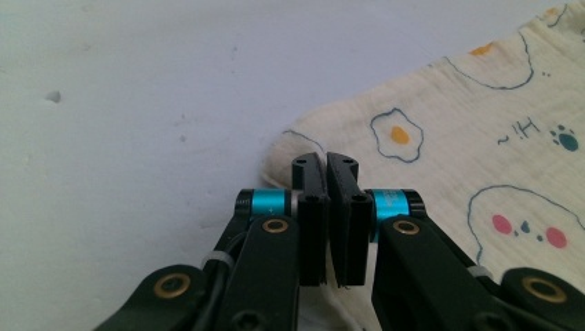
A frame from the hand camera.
camera range to the cloth at (x=442, y=159): 141 millimetres.
depth of the spot at pixel (x=240, y=73): 153 millimetres.
the spot at pixel (x=184, y=48) depth from viewpoint: 157 millimetres.
depth to the spot at pixel (x=262, y=193): 85 millimetres.
